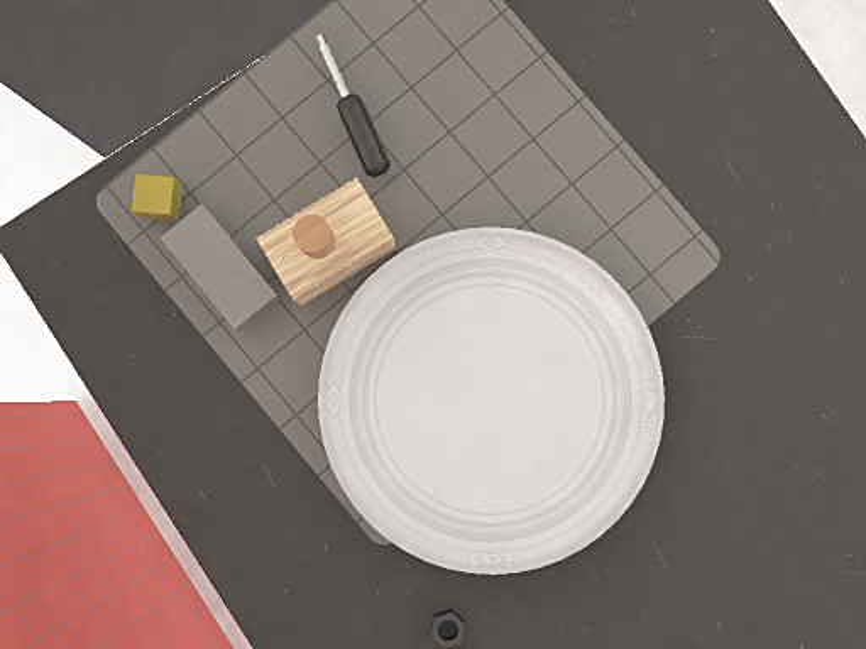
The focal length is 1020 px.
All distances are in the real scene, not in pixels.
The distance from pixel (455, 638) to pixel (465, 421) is 0.17 m.
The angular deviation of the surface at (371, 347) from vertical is 67 deg.
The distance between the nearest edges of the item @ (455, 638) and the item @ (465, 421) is 0.04 m.
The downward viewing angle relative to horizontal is 86 deg.
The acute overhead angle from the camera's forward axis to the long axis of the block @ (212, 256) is 40 deg.
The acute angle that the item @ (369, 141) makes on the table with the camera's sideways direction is 66 deg.
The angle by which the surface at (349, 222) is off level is 0 deg.
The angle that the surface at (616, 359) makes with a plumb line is 66 deg.
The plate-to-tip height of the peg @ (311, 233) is 0.04 m.
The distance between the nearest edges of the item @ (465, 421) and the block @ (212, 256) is 0.05 m.
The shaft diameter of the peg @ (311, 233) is 0.03 m.
